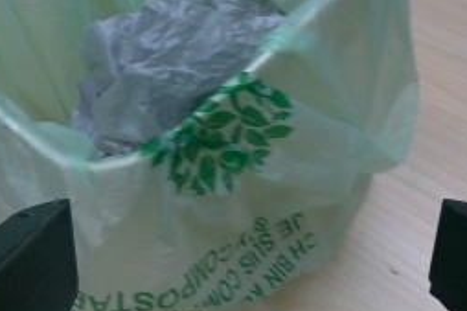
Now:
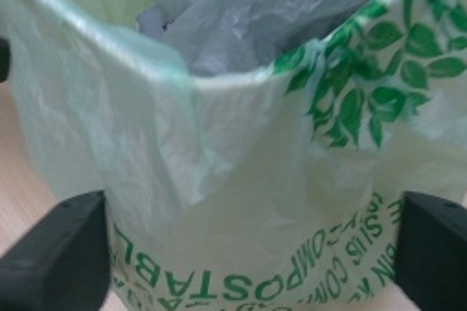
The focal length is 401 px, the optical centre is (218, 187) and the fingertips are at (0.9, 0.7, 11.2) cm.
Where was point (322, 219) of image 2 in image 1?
[209, 244]
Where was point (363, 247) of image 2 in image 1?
[257, 259]
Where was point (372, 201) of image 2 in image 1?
[259, 223]
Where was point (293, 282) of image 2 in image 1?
[187, 292]
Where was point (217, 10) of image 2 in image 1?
[126, 92]
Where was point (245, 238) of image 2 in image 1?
[141, 264]
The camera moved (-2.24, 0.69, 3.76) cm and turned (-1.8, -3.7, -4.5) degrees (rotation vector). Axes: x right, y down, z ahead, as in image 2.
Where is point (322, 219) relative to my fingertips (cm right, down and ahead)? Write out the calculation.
In image 1: (209, 244)
Lens distortion: small
Without the rotation = (209, 244) rotated by (1.8, 3.7, 4.5) degrees = (231, 231)
Disparity in x = 231 - 322 = -91 px
Pixels from centre = 231 - 218 = 13 px
Depth = (focal length * move right - pixels from centre * move ahead) / disparity = (401 * (-2.24) - 13 * 3.76) / (-91) = (-898.24 - 48.88) / (-91) = -947.12 / (-91) = 10.4 cm
Right of the camera = (x - centre x) * depth / focal length = (322 - 218) * 10.4 / 401 = 2.7 cm
Down from the camera = (y - centre y) * depth / focal length = (219 - 187) * 10.4 / 401 = 0.8 cm
Offset = (right, down, depth) - fingertips = (2.7, 0.8, 10.4) - (0.9, 0.7, 11.2) = (1.8, 0.1, -0.8) cm
Would the fingertips close on that exact spot? yes
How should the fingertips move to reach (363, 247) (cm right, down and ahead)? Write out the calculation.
In image 1: (257, 259)
Lens distortion: small
Without the rotation = (257, 259) rotated by (1.8, 3.7, 4.5) degrees = (278, 250)
Disparity in x = 278 - 363 = -85 px
Pixels from centre = 278 - 218 = 60 px
Depth = (focal length * move right - pixels from centre * move ahead) / disparity = (401 * (-2.24) - 60 * 3.76) / (-85) = (-898.24 - 225.6) / (-85) = -1123.84 / (-85) = 13.2 cm
Right of the camera = (x - centre x) * depth / focal length = (363 - 218) * 13.2 / 401 = 4.8 cm
Down from the camera = (y - centre y) * depth / focal length = (247 - 187) * 13.2 / 401 = 2.0 cm
Offset = (right, down, depth) - fingertips = (4.8, 2.0, 13.2) - (0.9, 0.7, 11.2) = (3.9, 1.3, 2.0) cm
Would the fingertips close on that exact spot? no
